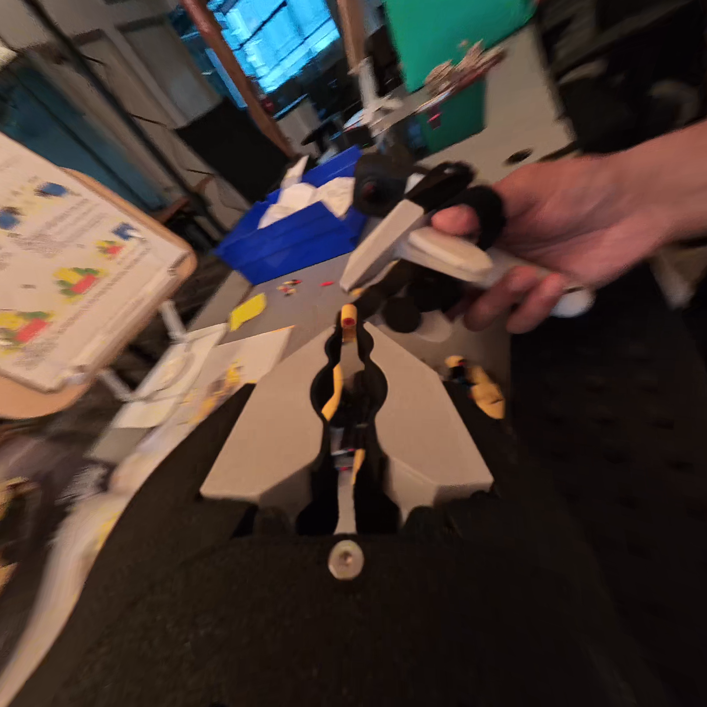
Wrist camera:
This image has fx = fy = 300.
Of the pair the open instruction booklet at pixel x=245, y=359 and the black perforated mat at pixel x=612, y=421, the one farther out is the open instruction booklet.
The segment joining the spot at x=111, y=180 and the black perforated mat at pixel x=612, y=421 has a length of 5000 mm.
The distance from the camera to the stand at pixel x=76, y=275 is 415 mm.
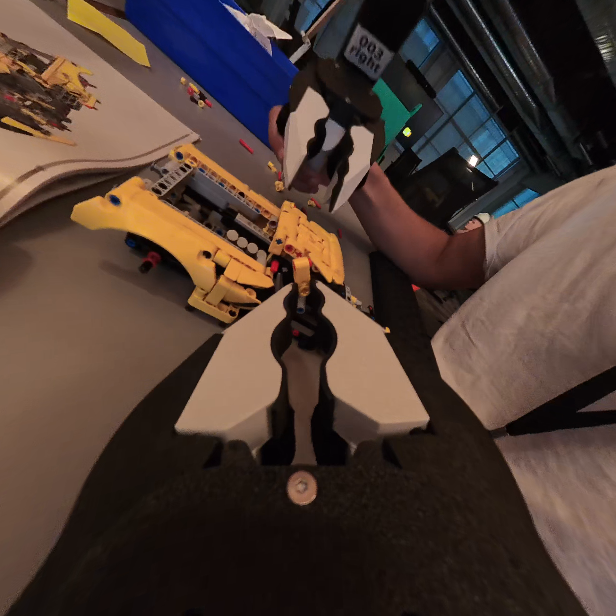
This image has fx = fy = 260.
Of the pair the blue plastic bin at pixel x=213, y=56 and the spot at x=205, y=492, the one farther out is the blue plastic bin at pixel x=213, y=56.
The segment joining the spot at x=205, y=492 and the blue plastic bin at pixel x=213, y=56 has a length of 543 mm.
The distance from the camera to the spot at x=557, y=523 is 205 mm.
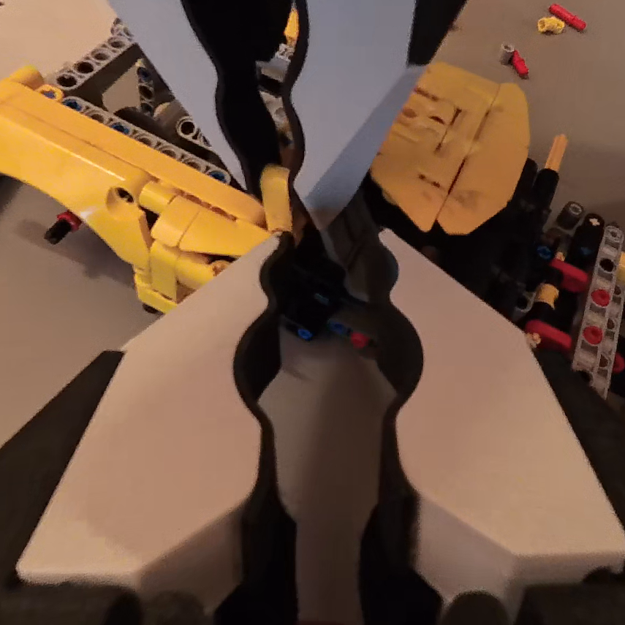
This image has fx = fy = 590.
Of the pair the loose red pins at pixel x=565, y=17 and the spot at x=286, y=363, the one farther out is the loose red pins at pixel x=565, y=17.
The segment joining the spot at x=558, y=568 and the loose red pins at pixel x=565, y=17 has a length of 347 mm.
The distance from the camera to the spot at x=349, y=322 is 174 mm.
